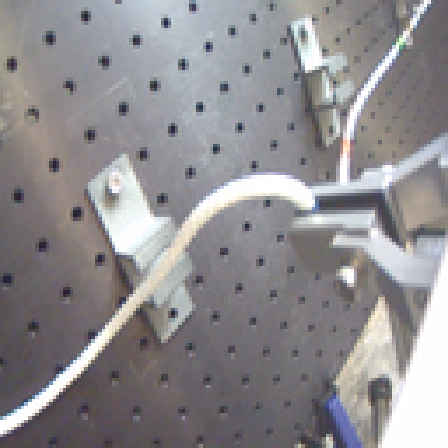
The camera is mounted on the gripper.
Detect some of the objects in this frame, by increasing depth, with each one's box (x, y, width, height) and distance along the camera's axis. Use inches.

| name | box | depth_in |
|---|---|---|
| silver metal bracket | [88, 154, 108, 189] | 8.0 |
| silver metal bracket | [290, 18, 64, 129] | 12.6 |
| black bolt | [368, 374, 24, 32] | 24.2 |

